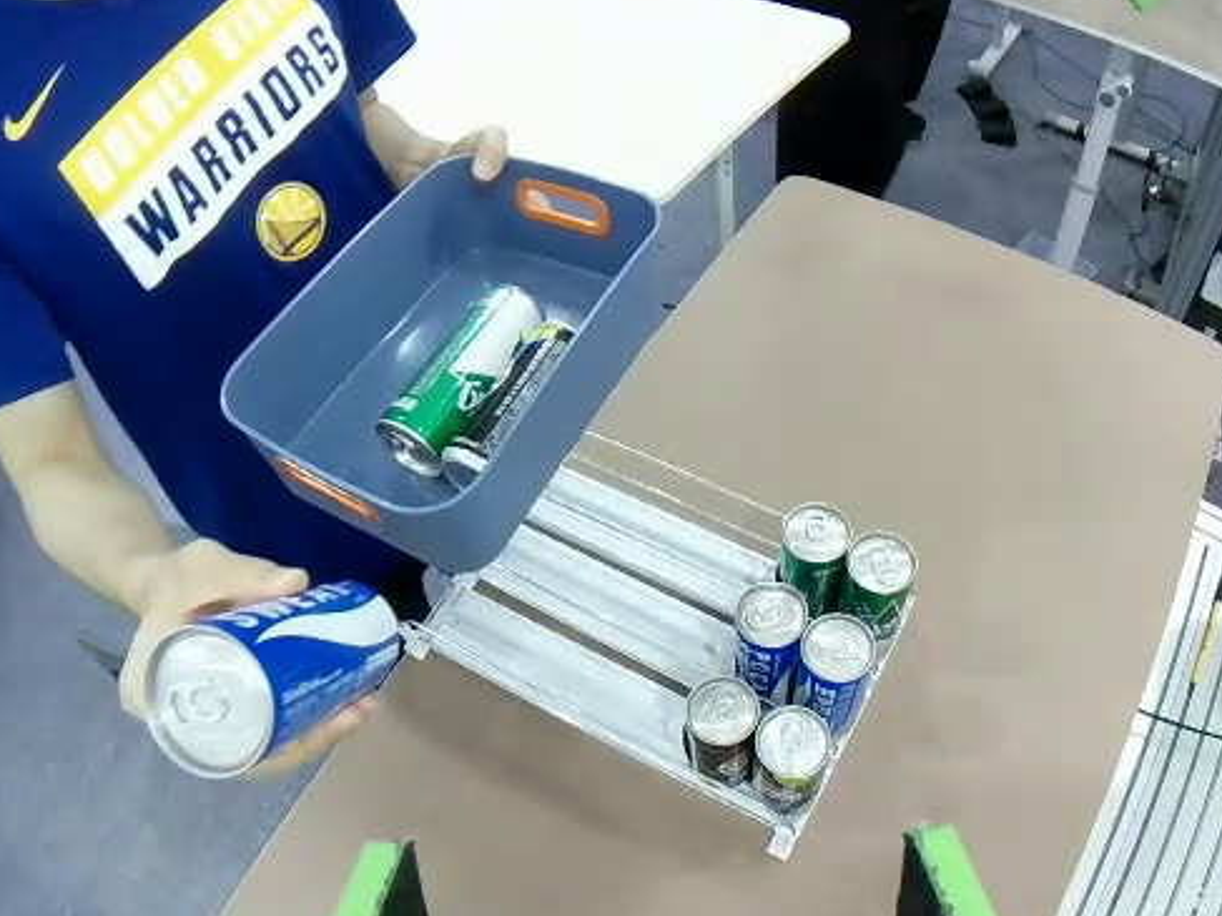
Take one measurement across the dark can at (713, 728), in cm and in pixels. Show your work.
Actual span: about 4.5 cm
Opposite edges: (688, 726), (753, 732)
Span in the image = sqrt((753 - 688)^2 + (732 - 726)^2) = 65 px
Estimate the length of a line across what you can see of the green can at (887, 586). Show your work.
Actual span: about 4.9 cm
Opposite edges: (846, 577), (912, 592)
Span in the image = sqrt((912 - 846)^2 + (592 - 577)^2) = 68 px
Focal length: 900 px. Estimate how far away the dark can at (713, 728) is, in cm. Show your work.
Distance from the camera = focal length * actual span / span in the image = 900 * 4.5 / 65 = 62.3 cm
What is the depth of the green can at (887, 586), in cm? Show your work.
Distance from the camera = focal length * actual span / span in the image = 900 * 4.9 / 68 = 64.9 cm
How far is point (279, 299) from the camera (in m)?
0.647
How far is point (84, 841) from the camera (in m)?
1.593
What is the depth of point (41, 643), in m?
1.835
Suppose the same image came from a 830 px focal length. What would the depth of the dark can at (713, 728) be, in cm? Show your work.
Distance from the camera = focal length * actual span / span in the image = 830 * 4.5 / 65 = 57.5 cm
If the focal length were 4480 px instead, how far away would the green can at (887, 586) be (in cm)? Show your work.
Distance from the camera = focal length * actual span / span in the image = 4480 * 4.9 / 68 = 322.8 cm
